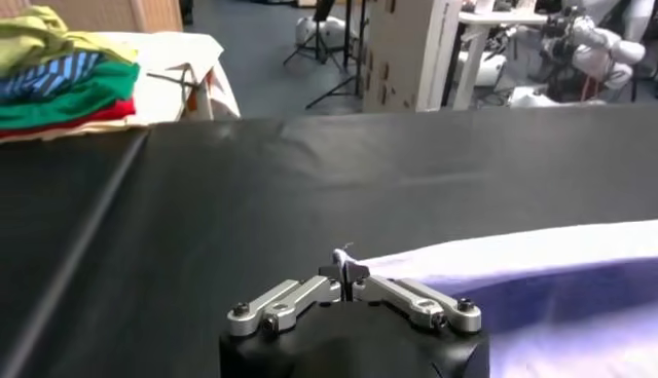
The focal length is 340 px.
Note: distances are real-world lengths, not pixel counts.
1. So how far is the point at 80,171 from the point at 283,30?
About 421.0 centimeters.
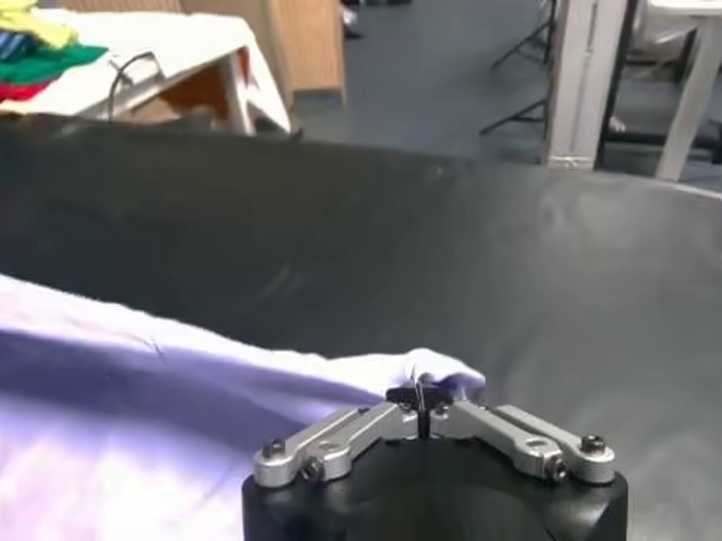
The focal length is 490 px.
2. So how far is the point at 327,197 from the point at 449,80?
About 272.6 centimeters.
